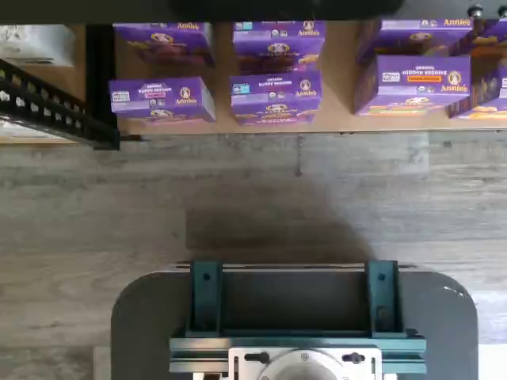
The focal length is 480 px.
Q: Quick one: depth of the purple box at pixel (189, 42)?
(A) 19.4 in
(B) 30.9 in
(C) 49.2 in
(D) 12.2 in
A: B
